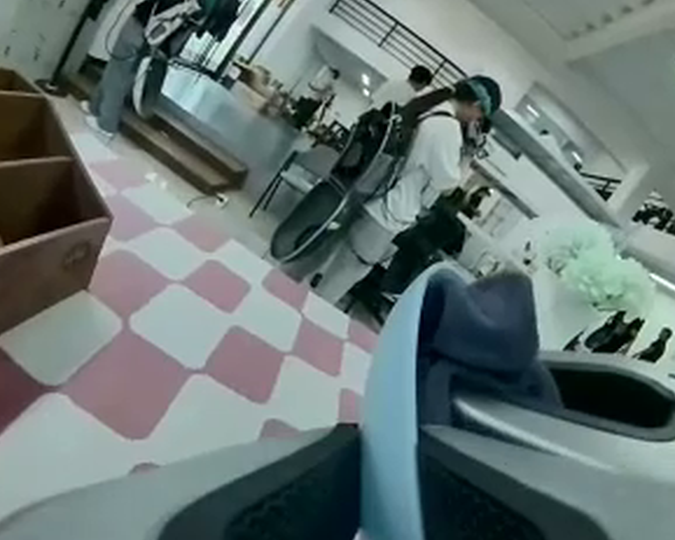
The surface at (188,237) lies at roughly 436 mm from the camera.
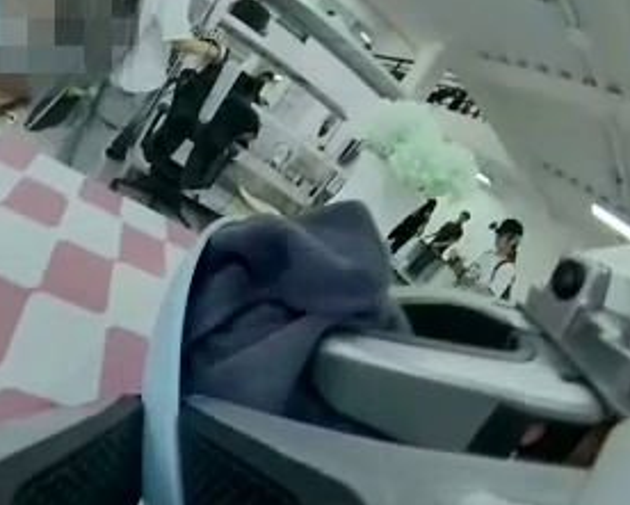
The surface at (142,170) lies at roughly 1971 mm from the camera.
